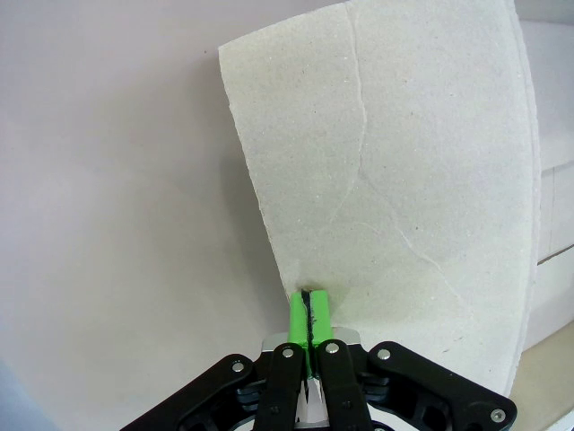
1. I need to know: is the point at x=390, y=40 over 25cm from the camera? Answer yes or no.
no
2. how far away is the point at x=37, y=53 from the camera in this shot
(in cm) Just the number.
15.9
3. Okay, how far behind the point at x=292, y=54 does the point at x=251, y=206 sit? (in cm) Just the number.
8.3
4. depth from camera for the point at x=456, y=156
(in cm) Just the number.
12.8
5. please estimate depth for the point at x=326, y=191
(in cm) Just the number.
14.2
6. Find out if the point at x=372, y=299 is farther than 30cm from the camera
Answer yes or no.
no
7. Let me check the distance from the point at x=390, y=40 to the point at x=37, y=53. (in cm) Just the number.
22.9
